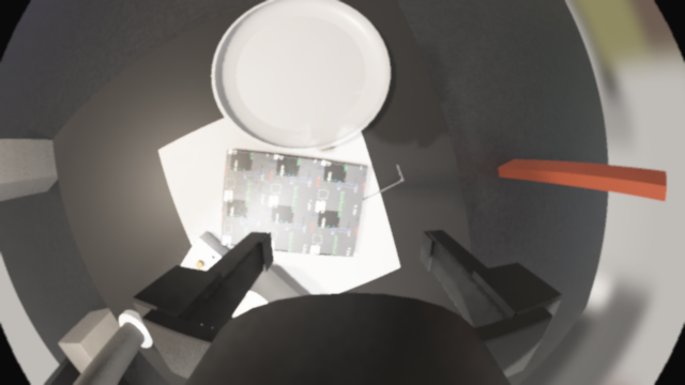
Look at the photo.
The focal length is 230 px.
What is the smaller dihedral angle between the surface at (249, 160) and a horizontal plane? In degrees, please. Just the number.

0

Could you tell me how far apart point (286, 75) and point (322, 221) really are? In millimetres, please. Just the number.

217

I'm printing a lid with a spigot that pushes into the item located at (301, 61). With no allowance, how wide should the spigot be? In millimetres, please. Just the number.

248

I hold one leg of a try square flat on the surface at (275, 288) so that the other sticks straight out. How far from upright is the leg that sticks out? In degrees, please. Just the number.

90

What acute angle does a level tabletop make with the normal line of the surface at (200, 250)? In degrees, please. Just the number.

90

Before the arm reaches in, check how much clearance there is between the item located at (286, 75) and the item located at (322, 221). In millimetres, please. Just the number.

6

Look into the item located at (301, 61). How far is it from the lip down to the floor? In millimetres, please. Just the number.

22

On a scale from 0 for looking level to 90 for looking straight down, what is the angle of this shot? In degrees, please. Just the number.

77

